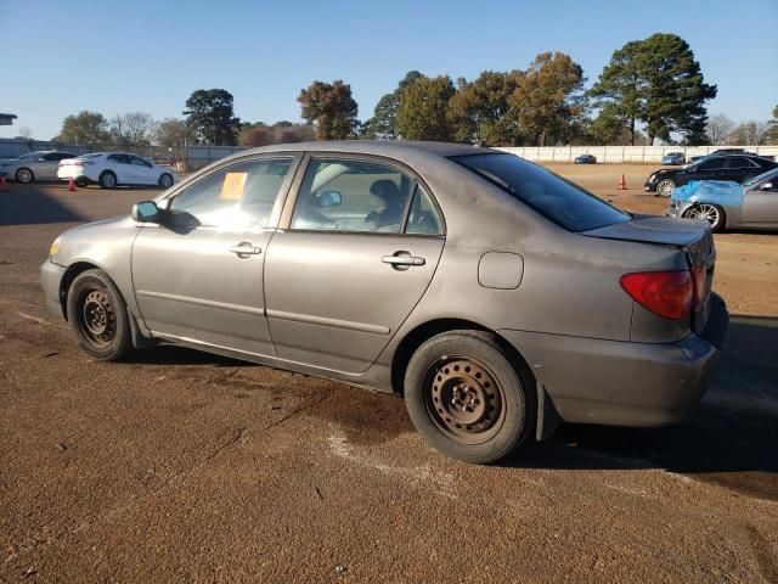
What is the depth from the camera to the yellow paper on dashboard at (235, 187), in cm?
421.9
